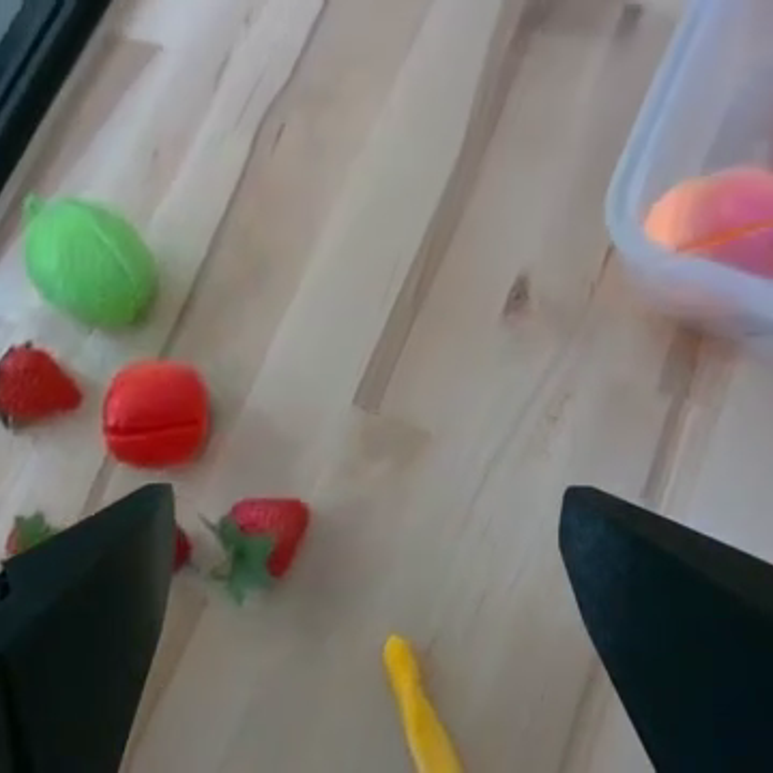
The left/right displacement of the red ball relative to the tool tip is 6.9 centimeters to the left.
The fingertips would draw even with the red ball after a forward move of 15.6 centimeters.
